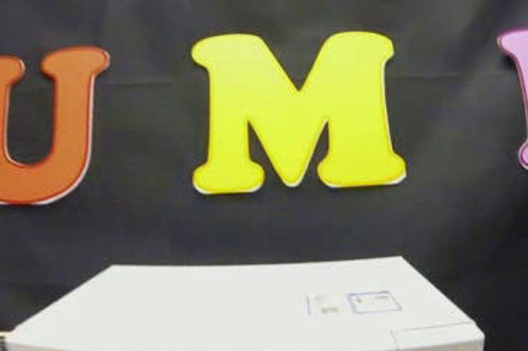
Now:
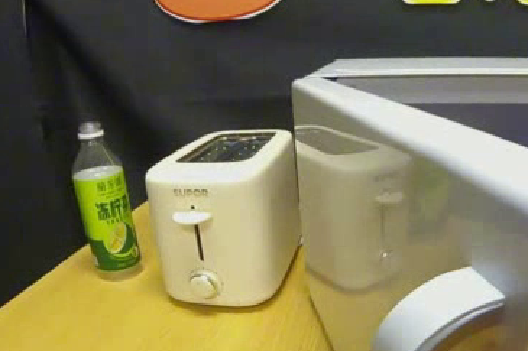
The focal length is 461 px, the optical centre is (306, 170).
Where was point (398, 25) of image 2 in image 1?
[193, 216]
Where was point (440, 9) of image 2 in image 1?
[237, 198]
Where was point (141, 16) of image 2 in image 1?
out of view
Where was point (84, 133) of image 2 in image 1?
out of view
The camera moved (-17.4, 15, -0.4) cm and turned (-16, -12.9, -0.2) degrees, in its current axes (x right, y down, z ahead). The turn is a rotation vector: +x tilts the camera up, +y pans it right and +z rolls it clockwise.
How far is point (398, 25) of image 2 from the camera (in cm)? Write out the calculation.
Same point in image 1: (193, 216)
Lens distortion: too large to triangulate
Estimated depth ≈ 73.5 cm
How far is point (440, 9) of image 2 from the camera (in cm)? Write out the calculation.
Same point in image 1: (237, 198)
Lens distortion: too large to triangulate
Estimated depth ≈ 72.2 cm
